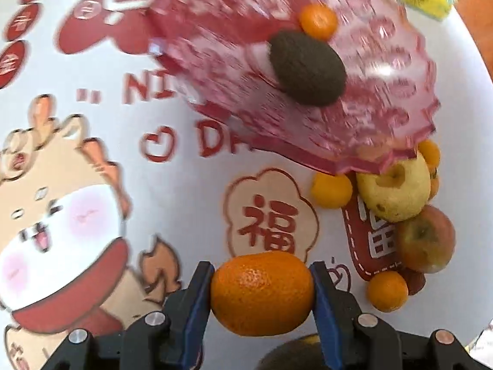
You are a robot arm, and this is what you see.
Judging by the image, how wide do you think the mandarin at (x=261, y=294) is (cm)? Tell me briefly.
The width of the mandarin at (x=261, y=294) is 4.2 cm.
